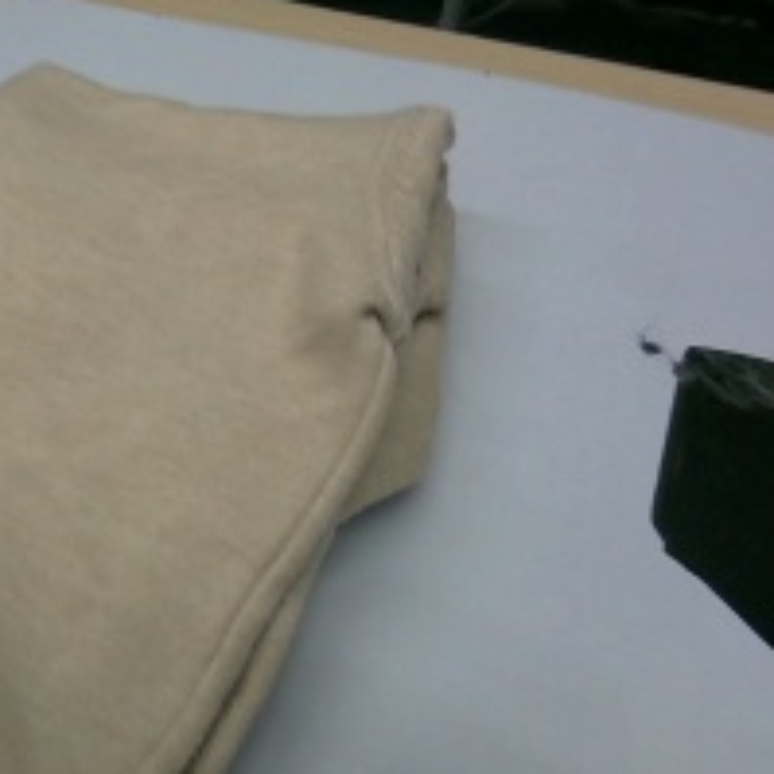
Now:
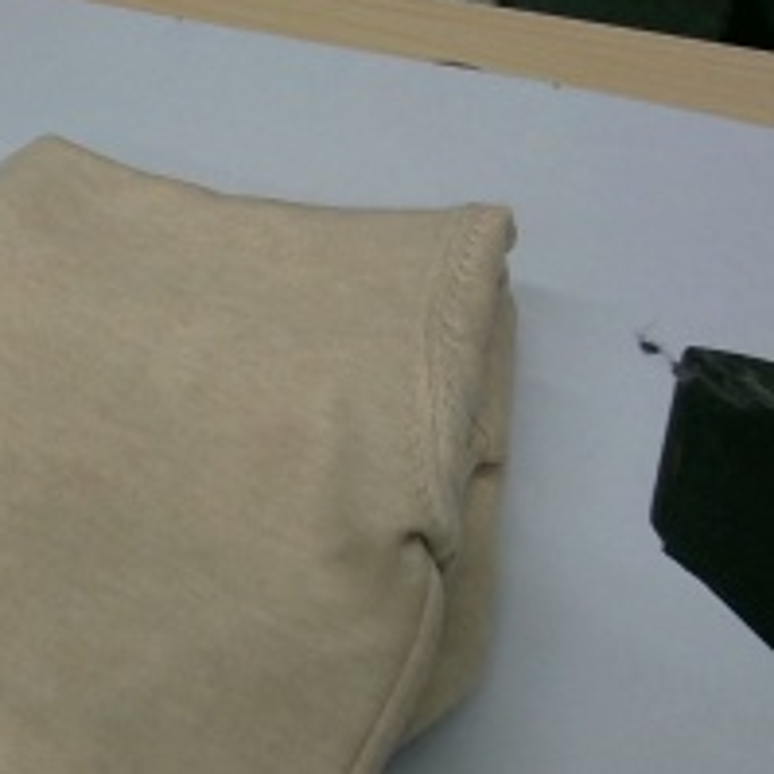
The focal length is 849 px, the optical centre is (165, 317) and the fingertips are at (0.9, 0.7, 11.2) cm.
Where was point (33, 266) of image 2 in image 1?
[30, 143]
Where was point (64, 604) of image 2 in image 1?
[52, 389]
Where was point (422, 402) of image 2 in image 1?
[377, 231]
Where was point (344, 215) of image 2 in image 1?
[307, 119]
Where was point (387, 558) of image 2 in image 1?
[347, 332]
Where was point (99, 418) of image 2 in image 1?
[89, 249]
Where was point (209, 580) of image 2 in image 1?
[185, 372]
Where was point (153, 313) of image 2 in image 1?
[138, 181]
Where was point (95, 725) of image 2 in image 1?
[79, 476]
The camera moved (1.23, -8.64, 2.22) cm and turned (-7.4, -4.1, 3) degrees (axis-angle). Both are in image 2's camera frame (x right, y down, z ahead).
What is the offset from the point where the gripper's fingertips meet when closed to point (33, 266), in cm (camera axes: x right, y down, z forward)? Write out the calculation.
Match in image 1: (30, 143)
Lens distortion: small
Without the rotation = (30, 143) rotated by (7.4, 4.1, -3) degrees = (76, 33)
Disparity in y = 33 - 266 = -233 px
Pixels from centre = 33 - 317 = -284 px
Depth = (focal length * move down - pixels from centre * move ahead) / disparity = (849 * (-8.64) - (-284) * 2.22) / (-233) = (-7335.36 - (-630.48)) / (-233) = -6704.88 / (-233) = 28.8 cm
Right of the camera = (x - centre x) * depth / focal length = (33 - 165) * 28.8 / 849 = -4.5 cm
Down from the camera = (y - centre y) * depth / focal length = (266 - 317) * 28.8 / 849 = -1.7 cm
Offset = (right, down, depth) - fingertips = (-4.5, -1.7, 28.8) - (0.9, 0.7, 11.2) = (-5.4, -2.4, 17.6) cm
Between the fingers? no
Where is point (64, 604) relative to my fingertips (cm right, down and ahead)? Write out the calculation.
Match in image 1: (52, 389)
Lens distortion: small
Without the rotation = (52, 389) rotated by (7.4, 4.1, -3) degrees = (115, 283)
Disparity in y = 283 - 604 = -321 px
Pixels from centre = 283 - 317 = -34 px
Depth = (focal length * move down - pixels from centre * move ahead) / disparity = (849 * (-8.64) - (-34) * 2.22) / (-321) = (-7335.36 - (-75.48)) / (-321) = -7259.88 / (-321) = 22.6 cm
Right of the camera = (x - centre x) * depth / focal length = (64 - 165) * 22.6 / 849 = -2.7 cm
Down from the camera = (y - centre y) * depth / focal length = (604 - 317) * 22.6 / 849 = 7.6 cm
Offset = (right, down, depth) - fingertips = (-2.7, 7.6, 22.6) - (0.9, 0.7, 11.2) = (-3.6, 6.9, 11.4) cm
Between the fingers? no
